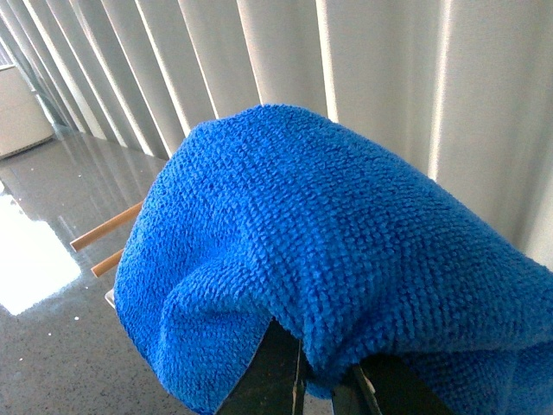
Relative to the camera, the spot at (74, 271) sits at a depth of 633 millimeters.
Seen from the camera, the spot at (480, 303) lies at a depth of 70 millimeters.
Relative to the camera, the spot at (357, 162) sits at a depth of 83 millimeters.
The spot at (207, 235) has a depth from the camera of 95 millimeters.
The straight-line distance between the spot at (357, 162) and the spot at (512, 287) is 44 millimeters.
From the lens, the spot at (154, 97) is about 822 millimeters away.
